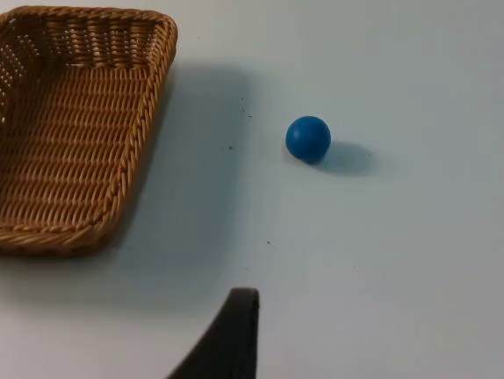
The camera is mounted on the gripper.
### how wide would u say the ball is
It measures about 0.043 meters.

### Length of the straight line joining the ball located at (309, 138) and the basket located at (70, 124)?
Around 0.245 meters, point to point.

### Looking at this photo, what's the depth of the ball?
It's 0.497 meters away.

